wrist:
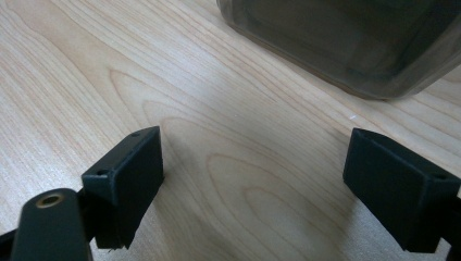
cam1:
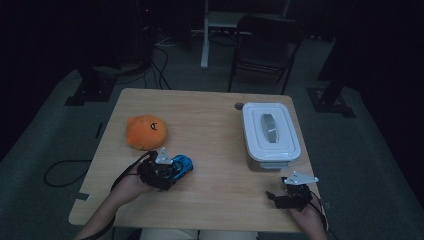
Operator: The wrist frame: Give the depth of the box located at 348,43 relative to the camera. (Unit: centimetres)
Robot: 10.4 cm
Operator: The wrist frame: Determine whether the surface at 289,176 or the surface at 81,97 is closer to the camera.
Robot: The surface at 289,176
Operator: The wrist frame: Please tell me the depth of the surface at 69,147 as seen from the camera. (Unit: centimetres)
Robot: 10.9 cm
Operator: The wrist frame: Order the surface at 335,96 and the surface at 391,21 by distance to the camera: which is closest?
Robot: The surface at 391,21
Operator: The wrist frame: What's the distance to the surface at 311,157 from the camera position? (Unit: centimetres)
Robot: 10.6 cm
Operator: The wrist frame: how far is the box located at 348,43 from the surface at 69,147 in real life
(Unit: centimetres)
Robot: 13.6 cm
